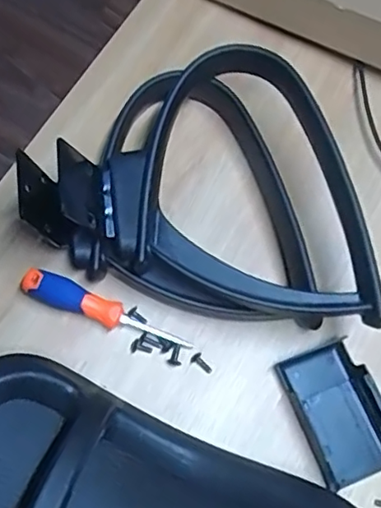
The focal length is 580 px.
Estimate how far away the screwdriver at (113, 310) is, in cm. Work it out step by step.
Opposite edges: (23, 276), (191, 348)
True size across the view: about 18.8 cm
Apparent size = sqrt((191 - 23)^2 + (348 - 276)^2) = 183 px
Depth = focal length * true size / apparent size = 580 * 18.8 / 183 = 59.6 cm
